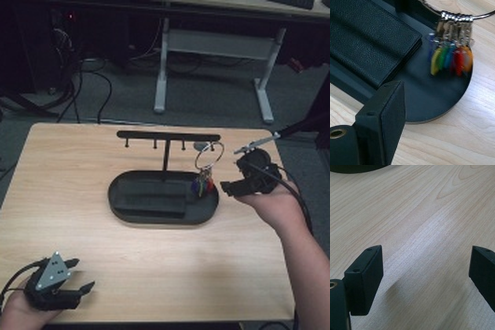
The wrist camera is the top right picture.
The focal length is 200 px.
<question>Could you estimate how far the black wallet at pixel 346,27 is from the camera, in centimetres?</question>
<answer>29.1 centimetres</answer>
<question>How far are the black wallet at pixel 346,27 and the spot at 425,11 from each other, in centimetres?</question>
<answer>11.0 centimetres</answer>
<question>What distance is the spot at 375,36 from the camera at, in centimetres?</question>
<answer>28.4 centimetres</answer>
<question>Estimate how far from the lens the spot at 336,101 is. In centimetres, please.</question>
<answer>27.8 centimetres</answer>
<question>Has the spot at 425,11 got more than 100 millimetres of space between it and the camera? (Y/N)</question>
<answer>Y</answer>
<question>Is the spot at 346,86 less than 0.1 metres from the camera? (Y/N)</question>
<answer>N</answer>
